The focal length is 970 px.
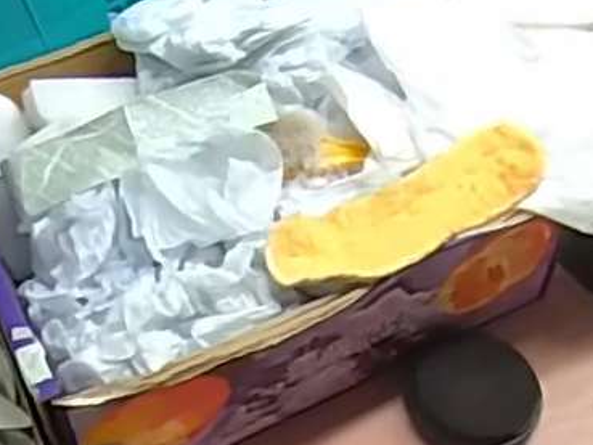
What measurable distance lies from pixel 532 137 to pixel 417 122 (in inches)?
3.08

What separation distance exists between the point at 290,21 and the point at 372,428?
0.995 feet

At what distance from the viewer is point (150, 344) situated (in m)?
0.586

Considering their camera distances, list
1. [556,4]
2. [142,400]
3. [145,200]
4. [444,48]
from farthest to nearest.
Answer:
[556,4], [444,48], [145,200], [142,400]

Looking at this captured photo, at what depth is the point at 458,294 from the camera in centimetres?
70.8

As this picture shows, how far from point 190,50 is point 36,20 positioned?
0.135 meters

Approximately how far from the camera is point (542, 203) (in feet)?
2.137

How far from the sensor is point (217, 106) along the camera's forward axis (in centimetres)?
68.4

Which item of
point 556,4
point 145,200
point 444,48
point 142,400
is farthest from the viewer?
point 556,4

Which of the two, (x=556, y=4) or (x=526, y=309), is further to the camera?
(x=556, y=4)

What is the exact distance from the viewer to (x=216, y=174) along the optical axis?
0.652m

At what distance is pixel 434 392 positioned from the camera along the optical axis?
0.694 meters

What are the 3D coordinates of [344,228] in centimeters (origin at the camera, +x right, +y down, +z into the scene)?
(3.2, 0.4, 64.3)

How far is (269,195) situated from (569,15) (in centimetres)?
40.3

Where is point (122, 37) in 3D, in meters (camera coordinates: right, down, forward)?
(-0.133, -0.141, 0.742)

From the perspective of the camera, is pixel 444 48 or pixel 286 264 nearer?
pixel 286 264

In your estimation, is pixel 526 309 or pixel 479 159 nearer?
pixel 479 159

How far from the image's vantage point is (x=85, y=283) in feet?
2.092

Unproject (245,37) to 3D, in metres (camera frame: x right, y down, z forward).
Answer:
(-0.036, -0.129, 0.686)

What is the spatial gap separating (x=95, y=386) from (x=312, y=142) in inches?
9.32

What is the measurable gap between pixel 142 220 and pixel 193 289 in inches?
3.05

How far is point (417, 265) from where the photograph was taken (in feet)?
2.071

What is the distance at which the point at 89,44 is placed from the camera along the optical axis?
2.513 ft
